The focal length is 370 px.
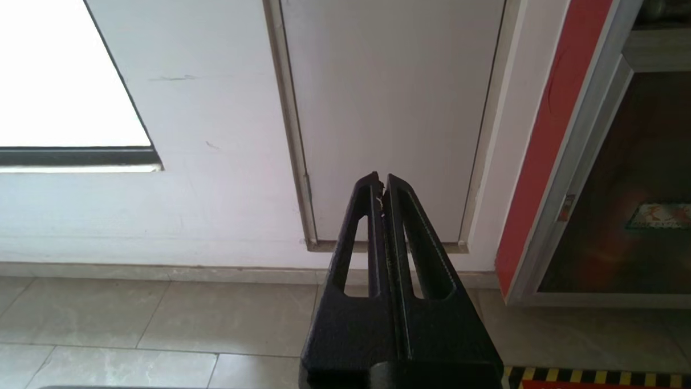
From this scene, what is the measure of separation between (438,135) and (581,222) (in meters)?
0.42

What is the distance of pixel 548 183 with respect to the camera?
0.86m

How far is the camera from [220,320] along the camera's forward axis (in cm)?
133.0

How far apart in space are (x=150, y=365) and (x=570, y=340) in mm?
1376

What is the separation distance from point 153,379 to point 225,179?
0.69 meters

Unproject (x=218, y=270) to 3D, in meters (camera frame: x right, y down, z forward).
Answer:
(-0.477, 0.284, 1.409)

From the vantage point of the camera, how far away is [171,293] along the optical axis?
1427mm

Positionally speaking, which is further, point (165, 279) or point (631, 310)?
point (165, 279)

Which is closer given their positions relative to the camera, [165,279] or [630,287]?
[630,287]

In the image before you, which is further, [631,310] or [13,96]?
[631,310]

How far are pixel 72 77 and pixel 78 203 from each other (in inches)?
17.11

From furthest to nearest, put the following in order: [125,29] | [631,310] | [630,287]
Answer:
[631,310] > [630,287] > [125,29]

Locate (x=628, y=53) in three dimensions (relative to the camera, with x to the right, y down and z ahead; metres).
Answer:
(0.504, -0.252, 0.664)

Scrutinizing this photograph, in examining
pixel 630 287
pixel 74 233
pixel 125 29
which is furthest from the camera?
pixel 74 233

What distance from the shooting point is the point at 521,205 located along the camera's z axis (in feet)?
3.35

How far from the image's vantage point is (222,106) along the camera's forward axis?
1.00 metres

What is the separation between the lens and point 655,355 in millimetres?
1129

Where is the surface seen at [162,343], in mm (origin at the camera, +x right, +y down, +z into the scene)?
(-633, 515, 1284)

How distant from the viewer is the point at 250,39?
885mm

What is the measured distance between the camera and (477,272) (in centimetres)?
132.2

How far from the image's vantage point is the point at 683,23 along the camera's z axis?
65.9 centimetres

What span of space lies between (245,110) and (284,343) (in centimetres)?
76.9

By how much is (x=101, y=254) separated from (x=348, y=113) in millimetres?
1116
